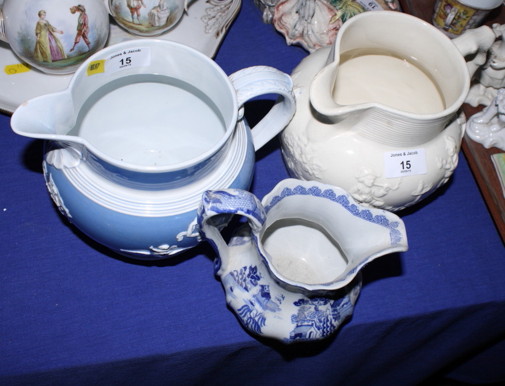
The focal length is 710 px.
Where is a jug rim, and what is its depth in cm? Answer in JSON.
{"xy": [102, 153], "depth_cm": 53.5}
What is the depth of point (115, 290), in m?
0.69
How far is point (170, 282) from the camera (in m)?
0.70
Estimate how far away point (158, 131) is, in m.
0.71
